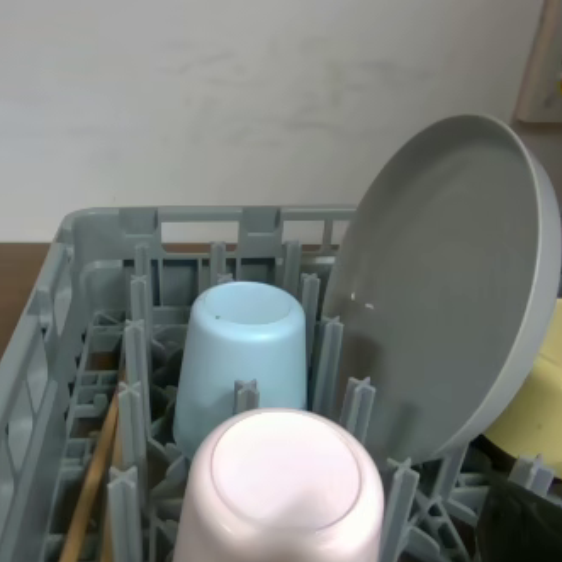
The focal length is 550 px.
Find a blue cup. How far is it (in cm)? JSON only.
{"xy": [247, 323], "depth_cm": 26.9}
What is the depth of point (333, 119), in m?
0.570
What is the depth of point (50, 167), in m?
0.589
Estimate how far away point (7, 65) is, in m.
0.539
